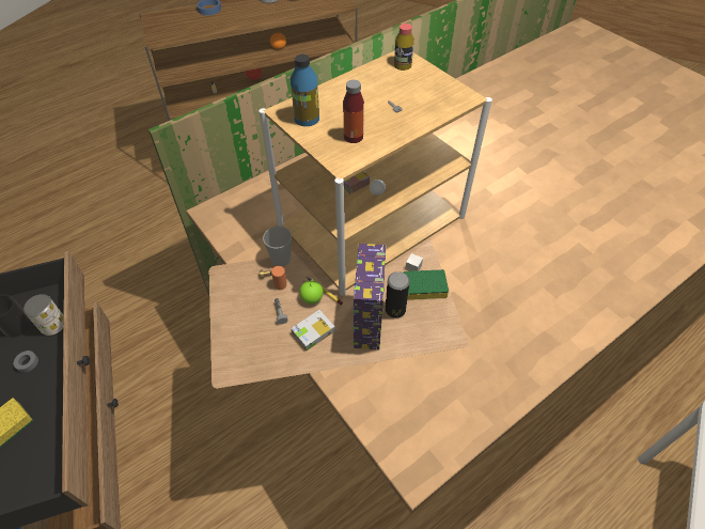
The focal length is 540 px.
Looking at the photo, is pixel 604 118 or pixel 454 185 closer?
pixel 454 185

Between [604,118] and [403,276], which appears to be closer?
[403,276]

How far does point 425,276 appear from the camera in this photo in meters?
1.431

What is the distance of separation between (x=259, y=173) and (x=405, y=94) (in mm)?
663

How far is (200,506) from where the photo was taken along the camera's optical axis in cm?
178.6

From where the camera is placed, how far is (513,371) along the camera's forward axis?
51.31 inches

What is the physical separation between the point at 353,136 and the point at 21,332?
1.134m

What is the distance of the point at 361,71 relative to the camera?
1349mm

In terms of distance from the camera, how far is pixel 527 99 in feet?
6.368

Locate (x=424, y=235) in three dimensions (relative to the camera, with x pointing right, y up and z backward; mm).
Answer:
(203, 83, -1543)

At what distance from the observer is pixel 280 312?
54.18 inches

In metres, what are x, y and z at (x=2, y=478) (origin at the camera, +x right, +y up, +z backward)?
(-0.849, -0.517, -1.307)

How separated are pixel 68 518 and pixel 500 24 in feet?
7.146

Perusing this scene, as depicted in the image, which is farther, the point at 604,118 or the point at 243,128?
the point at 604,118

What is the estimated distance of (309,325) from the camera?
1.348m

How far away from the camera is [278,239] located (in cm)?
148.5

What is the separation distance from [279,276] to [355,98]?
1.678 ft

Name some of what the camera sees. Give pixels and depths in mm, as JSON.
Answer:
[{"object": "sponge", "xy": [427, 284], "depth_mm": 1414}, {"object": "box", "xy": [313, 329], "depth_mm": 1341}, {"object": "bottle", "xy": [304, 92], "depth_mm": 1144}, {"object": "cup", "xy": [276, 240], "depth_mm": 1485}]
